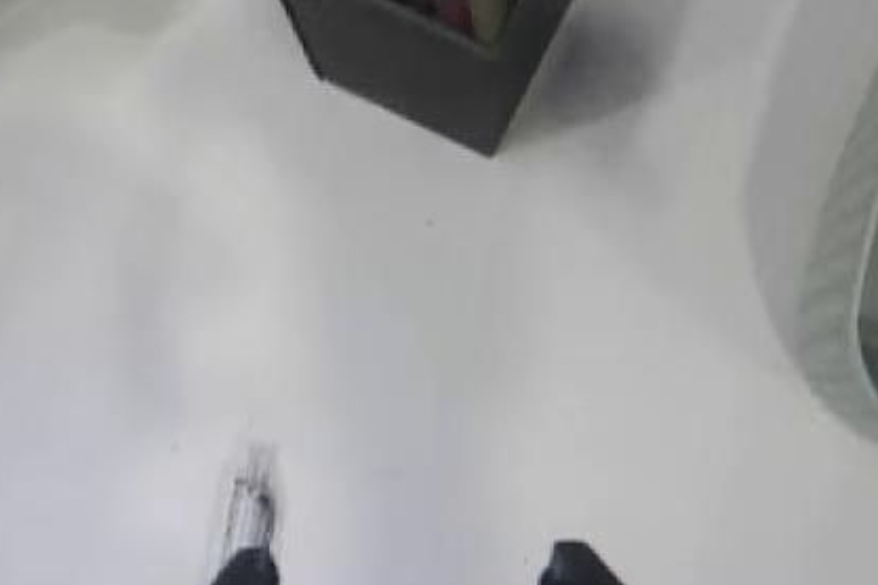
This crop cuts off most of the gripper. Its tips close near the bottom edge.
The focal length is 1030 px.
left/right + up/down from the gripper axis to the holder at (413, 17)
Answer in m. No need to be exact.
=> The alignment correction needed for the holder at (413, 17) in gripper coordinates is 0.01 meters right and 0.04 meters up.
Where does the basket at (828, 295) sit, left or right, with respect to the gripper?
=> Hmm, right.
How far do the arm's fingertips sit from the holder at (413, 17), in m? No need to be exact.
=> Around 0.18 meters to the holder at (413, 17).
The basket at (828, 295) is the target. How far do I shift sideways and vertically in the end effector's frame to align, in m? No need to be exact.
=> It's 0.12 meters right and 0.03 meters down in the gripper's frame.
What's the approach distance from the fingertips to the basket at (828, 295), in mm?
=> Looks like 162 millimeters.
